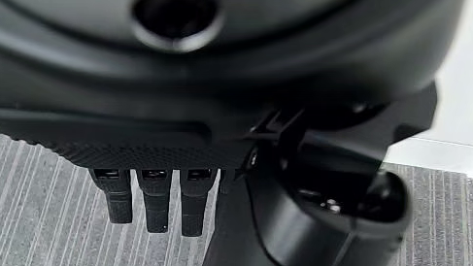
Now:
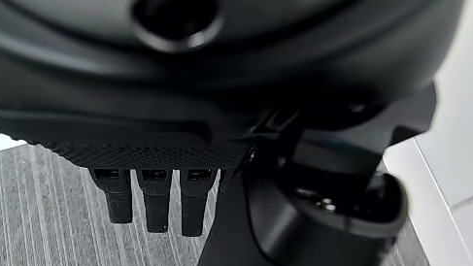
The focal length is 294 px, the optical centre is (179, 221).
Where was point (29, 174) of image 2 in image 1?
hidden
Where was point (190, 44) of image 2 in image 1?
moved
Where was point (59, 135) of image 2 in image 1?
on the gripper
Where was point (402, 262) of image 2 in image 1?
out of view
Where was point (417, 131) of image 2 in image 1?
on the gripper
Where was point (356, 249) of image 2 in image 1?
on the gripper
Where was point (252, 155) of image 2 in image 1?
on the gripper
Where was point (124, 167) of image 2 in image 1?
on the gripper
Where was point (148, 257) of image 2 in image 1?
out of view
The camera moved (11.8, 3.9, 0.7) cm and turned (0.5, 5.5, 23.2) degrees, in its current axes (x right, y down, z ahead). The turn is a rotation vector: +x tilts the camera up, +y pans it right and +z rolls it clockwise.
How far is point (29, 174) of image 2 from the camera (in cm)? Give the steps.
Match in image 1: hidden, so can't triangulate
Estimated depth ≈ 66.2 cm
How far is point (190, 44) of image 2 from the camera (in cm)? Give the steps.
Match in image 1: it moved, so can't triangulate
Estimated depth ≈ 5.0 cm
